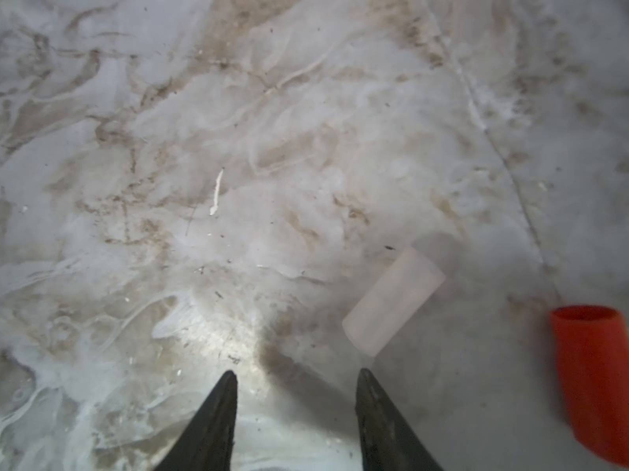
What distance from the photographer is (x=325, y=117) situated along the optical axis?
104 millimetres

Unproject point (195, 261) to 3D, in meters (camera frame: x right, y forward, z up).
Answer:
(-0.053, 0.113, -0.011)

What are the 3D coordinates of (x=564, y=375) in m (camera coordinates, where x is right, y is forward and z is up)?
(0.077, 0.088, -0.041)

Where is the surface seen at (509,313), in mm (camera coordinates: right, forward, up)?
(66, 95, -25)

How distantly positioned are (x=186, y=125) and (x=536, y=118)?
0.133 m

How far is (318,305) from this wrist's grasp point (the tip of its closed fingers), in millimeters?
27

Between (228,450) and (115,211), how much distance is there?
0.351ft

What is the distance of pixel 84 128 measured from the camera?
0.122 metres

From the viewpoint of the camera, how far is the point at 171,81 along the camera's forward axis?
0.115 m

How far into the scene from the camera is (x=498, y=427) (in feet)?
0.315

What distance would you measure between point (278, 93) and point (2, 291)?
175 millimetres

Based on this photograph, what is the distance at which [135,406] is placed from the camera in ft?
0.388

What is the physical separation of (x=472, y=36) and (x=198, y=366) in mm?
160

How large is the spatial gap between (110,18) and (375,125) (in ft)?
0.443

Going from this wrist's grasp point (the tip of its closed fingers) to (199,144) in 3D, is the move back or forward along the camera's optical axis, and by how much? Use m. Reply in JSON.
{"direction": "forward", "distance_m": 0.017}

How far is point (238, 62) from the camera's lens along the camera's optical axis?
0.110m

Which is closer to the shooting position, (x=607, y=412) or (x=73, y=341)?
(x=607, y=412)

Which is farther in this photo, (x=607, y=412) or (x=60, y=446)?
(x=60, y=446)

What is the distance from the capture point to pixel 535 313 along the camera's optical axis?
0.094m

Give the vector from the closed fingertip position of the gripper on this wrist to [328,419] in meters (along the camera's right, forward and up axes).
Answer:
(0.011, 0.009, -0.017)

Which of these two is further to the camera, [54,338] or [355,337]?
[54,338]

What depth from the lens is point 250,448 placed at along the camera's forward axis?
4.32 inches

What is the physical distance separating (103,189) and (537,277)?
181mm

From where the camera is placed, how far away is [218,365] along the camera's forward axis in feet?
0.367

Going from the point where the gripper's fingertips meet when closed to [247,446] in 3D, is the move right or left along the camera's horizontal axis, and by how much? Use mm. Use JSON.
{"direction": "left", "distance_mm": 23}
